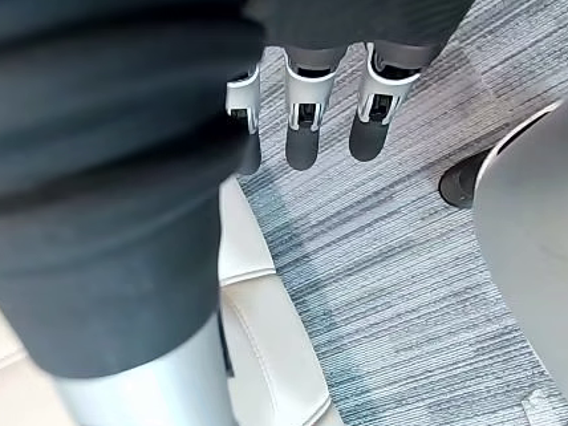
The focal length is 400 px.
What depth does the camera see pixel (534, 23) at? approx. 19.7 in
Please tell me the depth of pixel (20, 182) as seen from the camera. approx. 2.0 in
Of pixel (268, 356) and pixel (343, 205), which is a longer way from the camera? pixel (343, 205)
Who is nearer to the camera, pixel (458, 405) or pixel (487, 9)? pixel (487, 9)
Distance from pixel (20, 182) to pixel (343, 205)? approx. 23.5 in
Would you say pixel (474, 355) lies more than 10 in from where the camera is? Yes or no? yes
